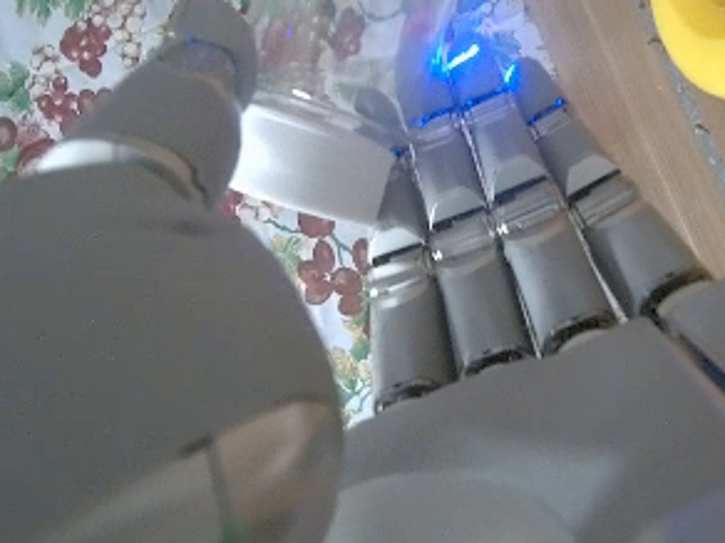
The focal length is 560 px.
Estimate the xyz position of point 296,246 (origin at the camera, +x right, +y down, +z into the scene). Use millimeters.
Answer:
(-63, -26, 614)

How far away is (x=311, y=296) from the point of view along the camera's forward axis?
608 millimetres

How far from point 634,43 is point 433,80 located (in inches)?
11.03

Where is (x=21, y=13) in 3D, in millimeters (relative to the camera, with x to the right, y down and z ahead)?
(-371, -271, 700)

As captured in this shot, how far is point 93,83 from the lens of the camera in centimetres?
67.5

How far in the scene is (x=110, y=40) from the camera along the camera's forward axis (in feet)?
2.21

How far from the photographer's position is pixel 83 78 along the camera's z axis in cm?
67.8

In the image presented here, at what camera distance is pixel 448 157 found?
126 millimetres

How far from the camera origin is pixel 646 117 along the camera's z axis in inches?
14.78

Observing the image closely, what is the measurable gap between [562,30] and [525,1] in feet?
0.35

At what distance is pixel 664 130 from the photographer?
0.35 metres

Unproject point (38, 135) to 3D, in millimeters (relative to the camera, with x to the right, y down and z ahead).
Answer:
(-341, -141, 686)

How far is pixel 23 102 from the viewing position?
2.272ft

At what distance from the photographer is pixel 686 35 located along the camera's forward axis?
0.22 meters
